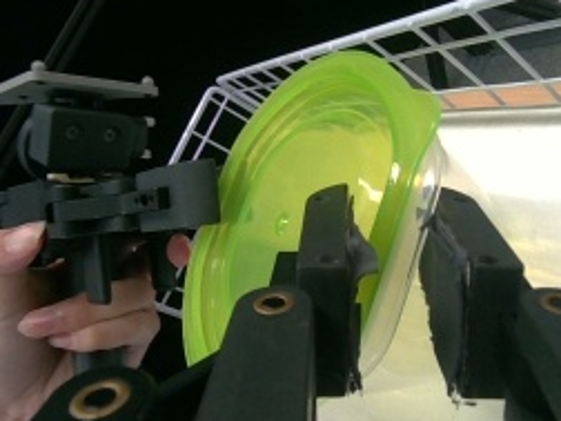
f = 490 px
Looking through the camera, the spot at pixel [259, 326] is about 6.7cm away.
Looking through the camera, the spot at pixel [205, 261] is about 20.5cm away.
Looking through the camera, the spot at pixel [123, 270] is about 23.9cm away.
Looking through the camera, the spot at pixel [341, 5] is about 132.6cm away.
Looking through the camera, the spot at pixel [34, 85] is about 24.3cm away.
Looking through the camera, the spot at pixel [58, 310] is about 23.3cm away.
